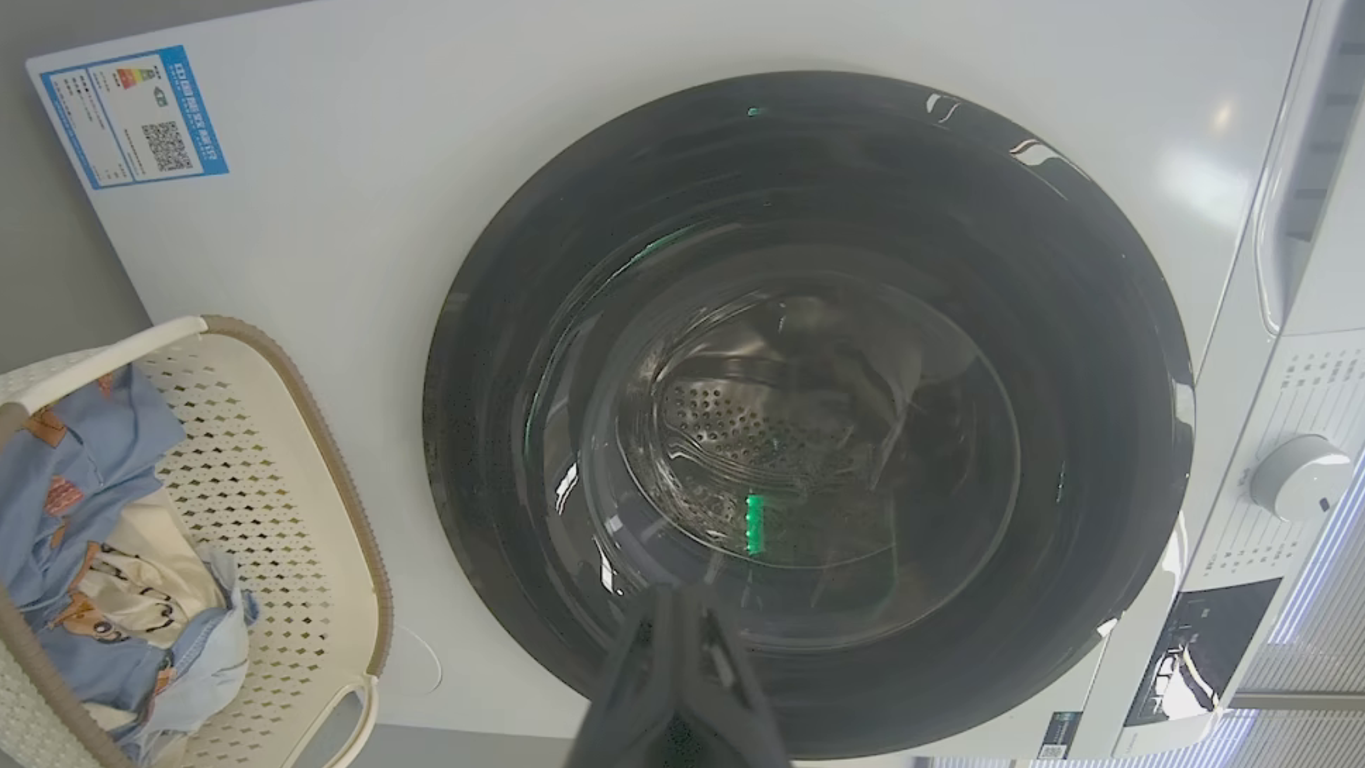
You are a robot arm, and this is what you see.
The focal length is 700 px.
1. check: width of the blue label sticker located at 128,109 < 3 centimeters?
No
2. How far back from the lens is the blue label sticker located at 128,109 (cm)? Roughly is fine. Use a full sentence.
The blue label sticker located at 128,109 sits 38 centimeters from the camera.
